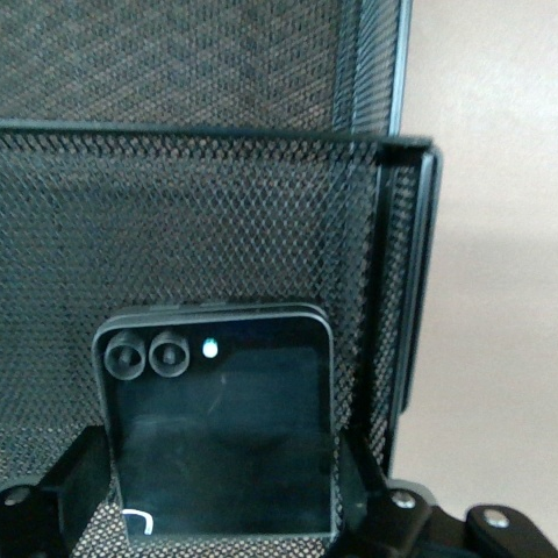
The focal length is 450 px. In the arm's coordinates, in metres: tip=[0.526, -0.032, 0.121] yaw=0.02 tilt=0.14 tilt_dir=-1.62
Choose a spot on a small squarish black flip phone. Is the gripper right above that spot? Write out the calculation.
Small squarish black flip phone: at (217, 431)
Where the gripper would land: (227, 444)
Error right in the picture: about -0.002 m
Error up in the picture: about 0.017 m
Picture right, in the arm's axes = (cos(yaw), sin(yaw)) = (cos(0.02), sin(0.02)) = (1.000, 0.020)
Picture up, in the arm's axes = (-sin(yaw), cos(yaw)) = (-0.020, 1.000)
Move = error right * picture right + error up * picture up = -0.002 * (1.000, 0.020) + 0.017 * (-0.020, 1.000) = (-0.002, 0.017) m
Goal = tip + move = (0.526, -0.032) + (-0.002, 0.017) = (0.524, -0.015) m
Length of the move = sqrt((-0.002)^2 + 0.017^2) = 0.017 m
Lined up (within 0.02 m)? 0.017 < 0.02, so yes
